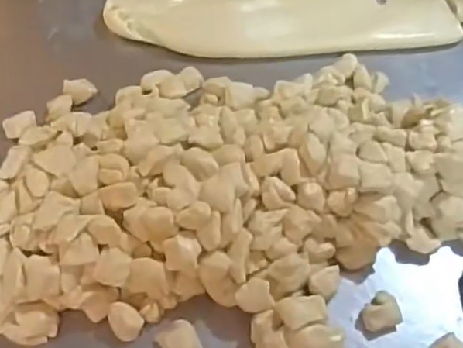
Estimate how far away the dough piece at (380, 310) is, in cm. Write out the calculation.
Opposite edges: (359, 317), (402, 317)
Real size: about 4.9 cm
Size in the image = 402 - 359 = 43 px
Focal length: about 590 px
Depth = focal length * real size / size in the image = 590 * 4.9 / 43 = 67.2 cm
